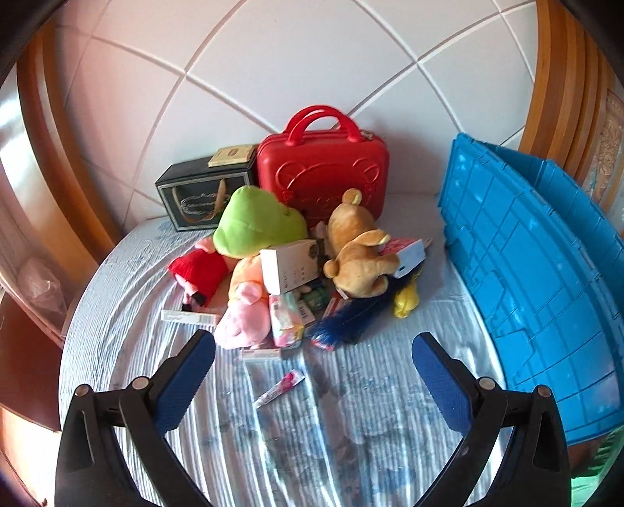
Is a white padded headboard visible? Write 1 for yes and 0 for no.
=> 1
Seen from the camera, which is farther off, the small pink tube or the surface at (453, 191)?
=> surface at (453, 191)
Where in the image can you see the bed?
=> (296, 429)
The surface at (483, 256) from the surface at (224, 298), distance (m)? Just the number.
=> 0.521
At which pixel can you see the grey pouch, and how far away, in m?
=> Can't see any grey pouch.
